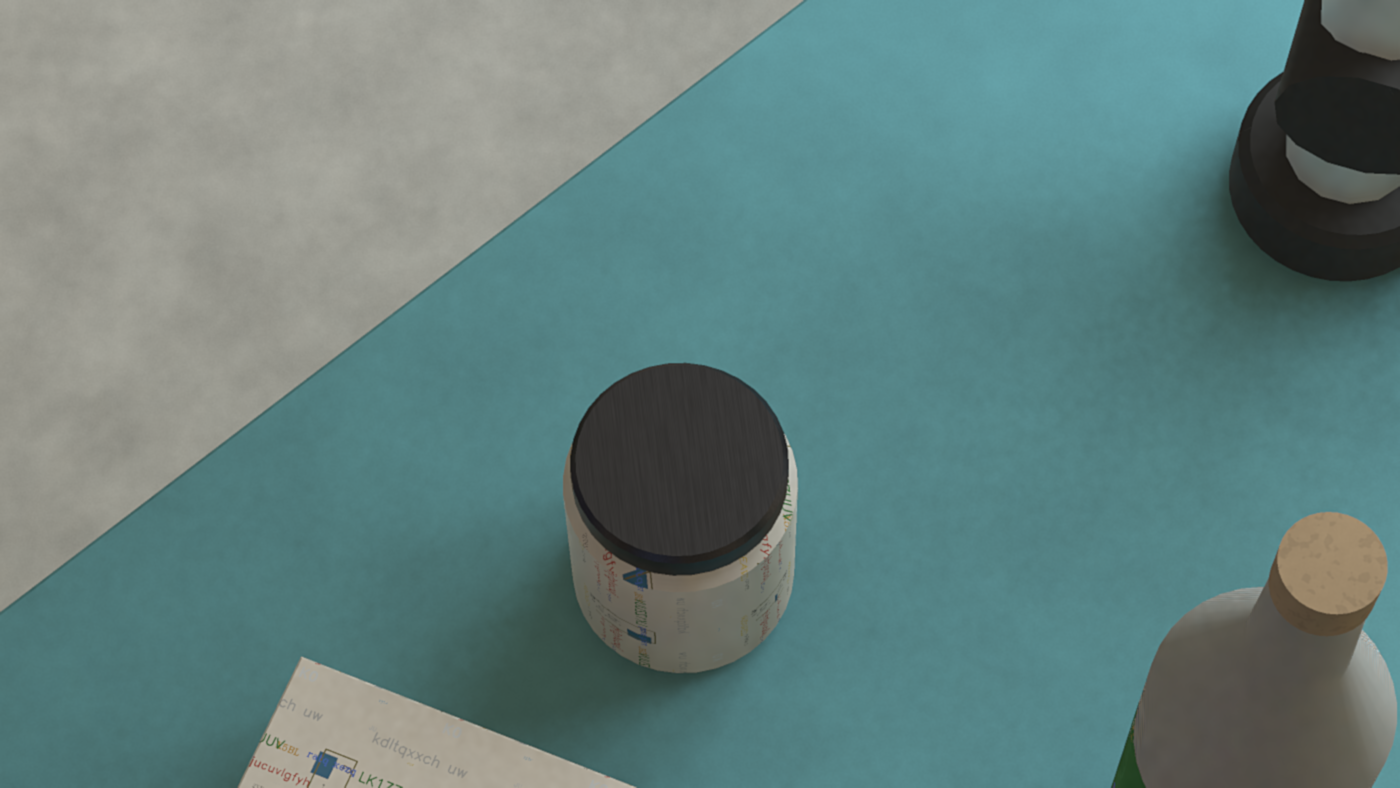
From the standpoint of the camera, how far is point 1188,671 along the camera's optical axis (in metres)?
1.005

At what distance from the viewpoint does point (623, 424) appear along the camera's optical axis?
1.153 m

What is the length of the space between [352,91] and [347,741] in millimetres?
1094

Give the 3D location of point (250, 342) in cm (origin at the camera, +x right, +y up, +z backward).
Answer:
(-28.4, 3.3, -213.0)

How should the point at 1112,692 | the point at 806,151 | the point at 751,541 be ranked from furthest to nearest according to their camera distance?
the point at 806,151, the point at 1112,692, the point at 751,541

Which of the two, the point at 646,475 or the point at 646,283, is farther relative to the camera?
the point at 646,283

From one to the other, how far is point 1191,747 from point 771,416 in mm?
215

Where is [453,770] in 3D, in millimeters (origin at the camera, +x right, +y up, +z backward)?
(-85, -129, -1159)

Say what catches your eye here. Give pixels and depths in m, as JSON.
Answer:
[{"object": "bottle", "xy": [1273, 676], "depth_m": 0.965}]

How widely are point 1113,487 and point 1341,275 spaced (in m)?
0.123

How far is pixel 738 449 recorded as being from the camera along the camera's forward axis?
1.148m

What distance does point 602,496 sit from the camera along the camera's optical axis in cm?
114.2

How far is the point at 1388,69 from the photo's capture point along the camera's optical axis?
1.169 m

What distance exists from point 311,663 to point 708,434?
16.2cm

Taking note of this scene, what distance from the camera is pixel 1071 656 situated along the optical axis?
122.9 cm

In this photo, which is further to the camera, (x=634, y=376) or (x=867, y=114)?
(x=867, y=114)

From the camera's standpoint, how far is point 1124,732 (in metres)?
1.217

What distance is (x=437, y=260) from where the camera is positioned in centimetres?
215.3
